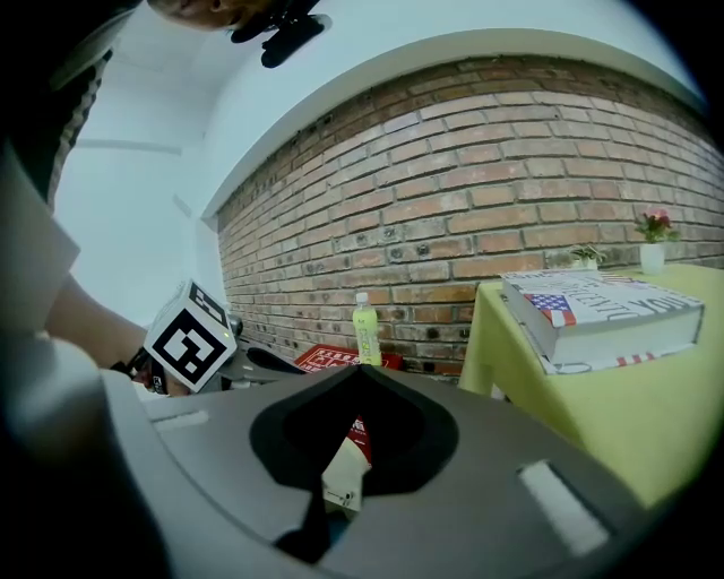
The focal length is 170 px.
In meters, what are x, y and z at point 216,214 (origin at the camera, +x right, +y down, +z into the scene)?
(-1.226, -0.585, 1.111)

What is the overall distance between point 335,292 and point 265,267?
1.527 feet

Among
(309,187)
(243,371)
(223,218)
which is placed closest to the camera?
(243,371)

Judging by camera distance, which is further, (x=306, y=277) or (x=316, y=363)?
(x=306, y=277)

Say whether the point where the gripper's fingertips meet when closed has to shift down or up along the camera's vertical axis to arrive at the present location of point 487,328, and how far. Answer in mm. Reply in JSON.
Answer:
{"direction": "down", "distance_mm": 33}

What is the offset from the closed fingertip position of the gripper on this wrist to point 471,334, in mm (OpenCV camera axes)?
(283, 75, 280)

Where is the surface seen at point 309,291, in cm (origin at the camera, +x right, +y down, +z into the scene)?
(-21.7, 2.8, 67.1)

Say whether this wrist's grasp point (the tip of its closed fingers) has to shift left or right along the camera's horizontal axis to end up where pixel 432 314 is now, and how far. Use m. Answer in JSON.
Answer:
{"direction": "right", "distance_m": 0.201}

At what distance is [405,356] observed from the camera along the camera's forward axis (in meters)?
0.514

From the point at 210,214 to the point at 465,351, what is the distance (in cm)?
174.2

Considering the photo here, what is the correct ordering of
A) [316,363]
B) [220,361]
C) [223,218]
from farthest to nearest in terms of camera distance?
[223,218]
[316,363]
[220,361]

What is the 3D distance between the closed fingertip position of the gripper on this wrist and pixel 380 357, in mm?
394

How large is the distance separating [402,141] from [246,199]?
92.6cm

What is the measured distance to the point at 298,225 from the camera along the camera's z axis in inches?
25.62

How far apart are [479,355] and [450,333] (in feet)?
0.318

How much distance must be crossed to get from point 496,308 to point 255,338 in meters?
1.261

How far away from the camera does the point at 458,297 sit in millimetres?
414

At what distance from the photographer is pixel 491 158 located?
12.35 inches

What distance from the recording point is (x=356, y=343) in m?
0.596

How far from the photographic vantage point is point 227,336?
129 millimetres

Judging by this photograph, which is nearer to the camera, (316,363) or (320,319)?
(316,363)

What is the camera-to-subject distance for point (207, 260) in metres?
1.078

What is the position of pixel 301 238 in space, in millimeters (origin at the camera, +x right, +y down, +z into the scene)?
(-248, -185, 651)

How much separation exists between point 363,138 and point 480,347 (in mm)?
707

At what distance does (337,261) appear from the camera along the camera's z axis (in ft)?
1.907

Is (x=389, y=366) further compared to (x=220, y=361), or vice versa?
(x=389, y=366)

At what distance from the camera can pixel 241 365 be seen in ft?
0.501
